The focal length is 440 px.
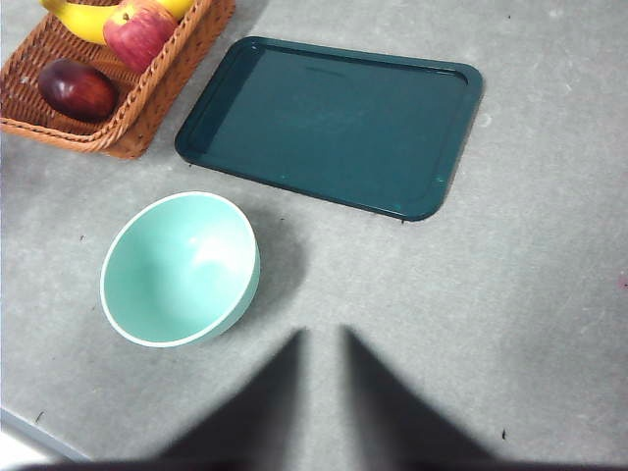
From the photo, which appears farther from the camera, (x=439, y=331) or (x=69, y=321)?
(x=69, y=321)

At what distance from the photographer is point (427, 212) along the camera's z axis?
1.154 ft

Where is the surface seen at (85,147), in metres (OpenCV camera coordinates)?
(-0.206, -0.076, 0.388)

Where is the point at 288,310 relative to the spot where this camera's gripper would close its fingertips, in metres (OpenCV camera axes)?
(-0.027, 0.031, 0.225)

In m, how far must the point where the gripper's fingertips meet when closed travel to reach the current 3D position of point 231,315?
0.21

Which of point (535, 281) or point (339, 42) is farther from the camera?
point (339, 42)

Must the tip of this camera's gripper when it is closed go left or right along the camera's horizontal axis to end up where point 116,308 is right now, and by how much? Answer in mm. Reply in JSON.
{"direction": "left", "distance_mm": 155}

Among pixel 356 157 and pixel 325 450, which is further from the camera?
pixel 356 157

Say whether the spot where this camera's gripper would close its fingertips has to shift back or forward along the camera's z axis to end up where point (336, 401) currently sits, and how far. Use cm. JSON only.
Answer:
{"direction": "forward", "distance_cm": 18.8}

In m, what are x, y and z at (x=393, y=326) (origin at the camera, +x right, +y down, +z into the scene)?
(0.053, 0.068, 0.325)

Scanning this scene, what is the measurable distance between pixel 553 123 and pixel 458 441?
0.36 metres

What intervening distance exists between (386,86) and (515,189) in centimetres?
15.5

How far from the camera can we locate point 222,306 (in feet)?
1.19

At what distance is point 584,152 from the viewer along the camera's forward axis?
35.2 centimetres

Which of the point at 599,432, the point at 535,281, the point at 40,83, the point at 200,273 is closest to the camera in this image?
the point at 599,432

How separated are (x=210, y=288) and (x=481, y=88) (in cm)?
29.2

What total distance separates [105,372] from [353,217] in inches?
9.36

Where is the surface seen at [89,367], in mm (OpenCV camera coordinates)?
(-190, 109, 364)

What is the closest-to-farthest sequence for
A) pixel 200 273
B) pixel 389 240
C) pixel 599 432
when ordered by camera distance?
pixel 599 432, pixel 389 240, pixel 200 273

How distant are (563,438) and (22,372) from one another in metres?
0.41

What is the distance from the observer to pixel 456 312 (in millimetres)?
320

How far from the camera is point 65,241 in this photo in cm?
42.6

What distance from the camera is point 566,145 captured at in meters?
0.36

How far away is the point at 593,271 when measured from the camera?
312 millimetres

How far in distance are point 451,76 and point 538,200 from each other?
14.3 centimetres

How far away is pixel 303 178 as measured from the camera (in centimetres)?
39.4

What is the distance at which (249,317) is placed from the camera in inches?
13.91
